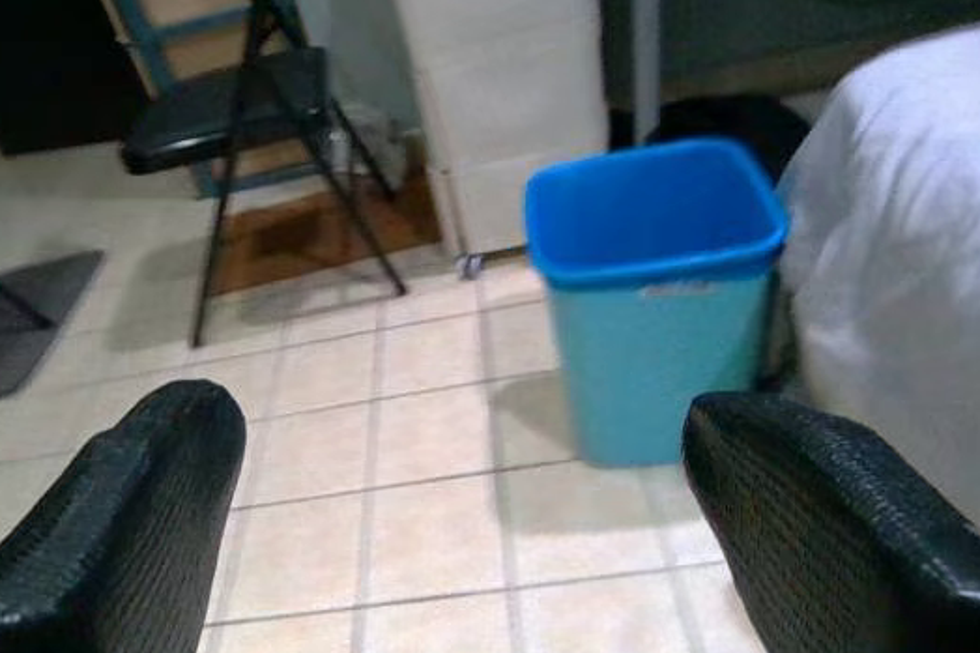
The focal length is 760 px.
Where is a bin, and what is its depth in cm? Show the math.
Position in the image: (664, 287)
Opposite edges: (554, 325), (770, 282)
Size in the image = √((770 - 554)² + (325 - 282)²) = 220 px
Physical size ≈ 23.3 cm
Distance = focal length × physical size / size in the image = 760 × 23.3 / 220 = 80.5 cm
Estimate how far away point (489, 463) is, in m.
1.085
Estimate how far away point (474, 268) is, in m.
1.438
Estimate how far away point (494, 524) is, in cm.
100.1
